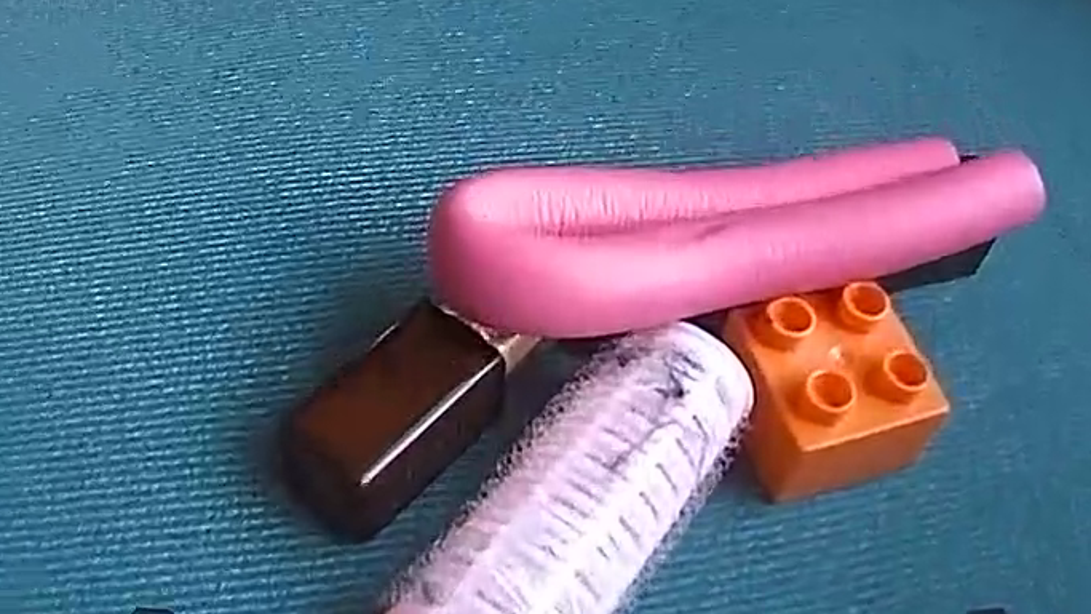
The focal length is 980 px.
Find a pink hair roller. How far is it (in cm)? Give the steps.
Location: (566, 523)
Edge pixels: (496, 465), (644, 574)
Size in pixels = √((644 − 496)² + (574 − 465)²) = 184 px
Actual size ≈ 2.7 cm
Distance from the camera = focal length × actual size ÷ size in pixels = 980 × 2.7 ÷ 184 = 14.4 cm
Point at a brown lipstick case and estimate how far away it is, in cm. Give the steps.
Location: (400, 435)
Edge pixels: (356, 358), (456, 458)
Size in pixels = √((456 − 356)² + (458 − 358)²) = 141 px
Actual size ≈ 2.3 cm
Distance from the camera = focal length × actual size ÷ size in pixels = 980 × 2.3 ÷ 141 = 16.0 cm
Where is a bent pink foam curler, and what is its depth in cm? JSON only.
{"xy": [729, 235], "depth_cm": 15.7}
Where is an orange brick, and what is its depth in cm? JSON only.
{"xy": [839, 402], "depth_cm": 16.0}
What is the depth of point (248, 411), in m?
0.171
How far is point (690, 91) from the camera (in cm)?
23.8
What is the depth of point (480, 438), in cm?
17.2
